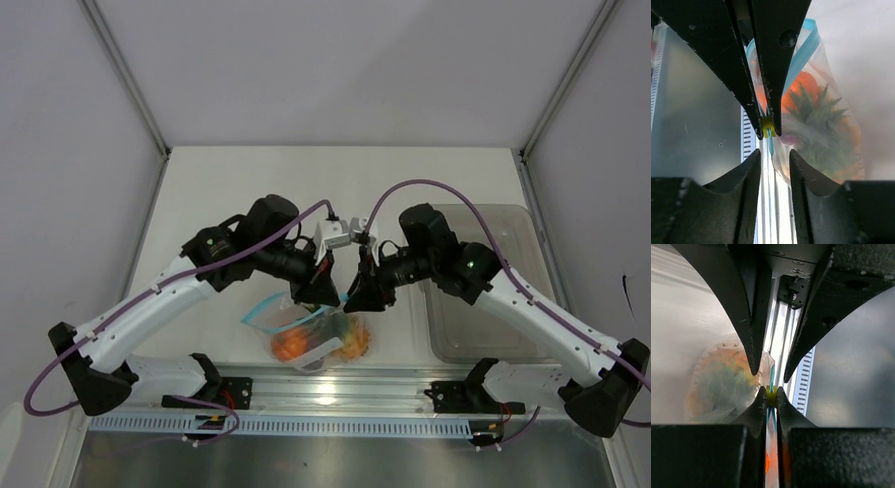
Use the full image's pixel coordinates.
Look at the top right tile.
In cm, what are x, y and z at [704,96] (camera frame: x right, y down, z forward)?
(-18.8, -7.0, 54.7)

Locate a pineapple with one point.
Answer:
(816, 114)

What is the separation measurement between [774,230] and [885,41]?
42.1cm

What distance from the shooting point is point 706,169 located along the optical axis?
19.27 inches

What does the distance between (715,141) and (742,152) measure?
0.09 metres

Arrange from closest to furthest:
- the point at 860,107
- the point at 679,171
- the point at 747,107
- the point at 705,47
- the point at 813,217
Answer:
the point at 813,217 → the point at 705,47 → the point at 747,107 → the point at 860,107 → the point at 679,171

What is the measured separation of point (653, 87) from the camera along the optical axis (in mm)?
656

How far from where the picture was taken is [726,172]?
8.3 centimetres

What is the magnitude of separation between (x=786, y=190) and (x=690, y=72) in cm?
44.5

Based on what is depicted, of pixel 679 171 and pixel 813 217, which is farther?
pixel 679 171

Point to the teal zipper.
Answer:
[806,48]

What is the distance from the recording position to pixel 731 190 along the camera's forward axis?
0.169 ft

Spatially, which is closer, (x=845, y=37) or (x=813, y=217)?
(x=813, y=217)

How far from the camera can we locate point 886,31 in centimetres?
37.6

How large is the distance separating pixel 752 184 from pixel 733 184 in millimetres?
34

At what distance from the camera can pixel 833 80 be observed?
1.299ft

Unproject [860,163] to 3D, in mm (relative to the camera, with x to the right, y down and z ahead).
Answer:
(150, 72, 336)

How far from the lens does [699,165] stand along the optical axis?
0.50 m

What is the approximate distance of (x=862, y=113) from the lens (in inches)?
14.28
